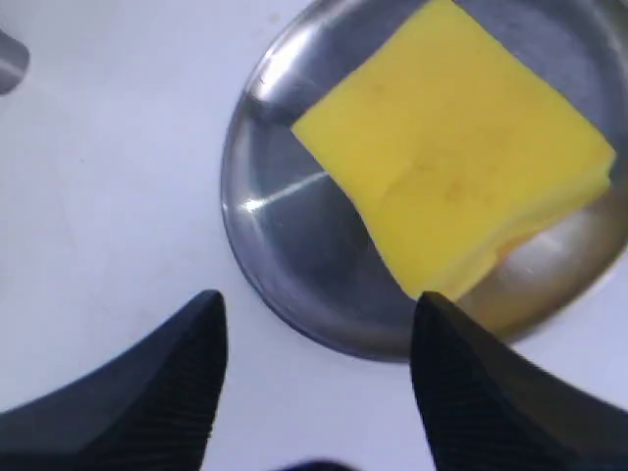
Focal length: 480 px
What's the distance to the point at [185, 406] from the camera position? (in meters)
0.094 meters.
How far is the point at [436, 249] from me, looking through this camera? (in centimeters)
21.3 centimeters.
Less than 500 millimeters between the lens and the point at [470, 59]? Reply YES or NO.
YES.
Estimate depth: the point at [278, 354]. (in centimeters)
30.9 centimeters.
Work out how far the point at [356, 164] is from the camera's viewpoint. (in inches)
9.3 inches.
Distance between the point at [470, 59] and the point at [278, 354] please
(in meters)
0.205 meters.
